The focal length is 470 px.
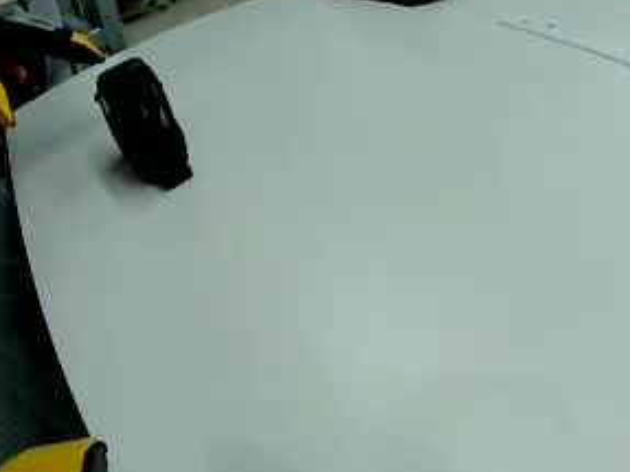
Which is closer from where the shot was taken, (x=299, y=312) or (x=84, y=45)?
(x=299, y=312)

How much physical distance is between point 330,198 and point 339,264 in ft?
0.191

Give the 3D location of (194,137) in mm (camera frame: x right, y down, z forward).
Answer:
(-107, -85, 392)

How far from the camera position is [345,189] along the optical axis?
30.7cm

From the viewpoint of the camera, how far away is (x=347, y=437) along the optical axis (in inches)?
7.34

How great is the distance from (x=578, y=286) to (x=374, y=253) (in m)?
0.116

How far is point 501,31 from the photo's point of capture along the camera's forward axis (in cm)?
49.0

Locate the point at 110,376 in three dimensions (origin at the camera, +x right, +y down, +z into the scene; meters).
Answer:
(-0.112, 0.076, 0.227)

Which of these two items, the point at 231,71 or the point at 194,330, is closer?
the point at 194,330

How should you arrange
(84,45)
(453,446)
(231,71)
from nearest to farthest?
(453,446) < (84,45) < (231,71)

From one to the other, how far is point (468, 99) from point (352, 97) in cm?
10.3

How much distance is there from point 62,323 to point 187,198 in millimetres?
127

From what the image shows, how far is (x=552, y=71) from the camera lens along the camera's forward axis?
15.85 inches

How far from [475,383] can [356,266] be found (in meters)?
0.094

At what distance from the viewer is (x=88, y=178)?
1.236 ft

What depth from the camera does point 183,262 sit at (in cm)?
28.2

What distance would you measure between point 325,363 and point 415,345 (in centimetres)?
4.4

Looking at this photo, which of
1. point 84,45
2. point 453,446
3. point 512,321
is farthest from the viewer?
point 84,45

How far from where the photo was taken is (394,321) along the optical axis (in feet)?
0.740

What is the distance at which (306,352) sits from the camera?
0.222 meters

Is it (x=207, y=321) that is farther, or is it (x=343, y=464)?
(x=207, y=321)

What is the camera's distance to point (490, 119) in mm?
346

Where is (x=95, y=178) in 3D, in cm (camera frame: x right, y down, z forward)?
(-19.4, -4.8, 37.5)
